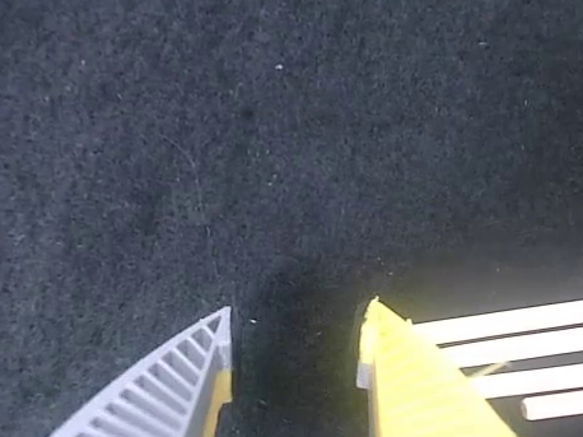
> i need the depth for point x=313, y=79
(in mm)
143 mm
> Tell me the distance between the camera and point x=37, y=254. (in mm)
139 mm
> Work out whether point x=453, y=421 or point x=579, y=4 is the more distant one.
point x=579, y=4
> How far away does point x=577, y=334 sit from the point where this was shot? (in mm)
146 mm
> How far off is point x=577, y=334 from point x=313, y=79? (in mm)
92 mm
> How far is point x=46, y=19 from where the picture was taken? (in mm)
139 mm
> How far is point x=131, y=408 from where the picture was taken? (in mm)
95 mm
> How far from point x=46, y=19 is point x=579, y=4? (in mm)
131 mm
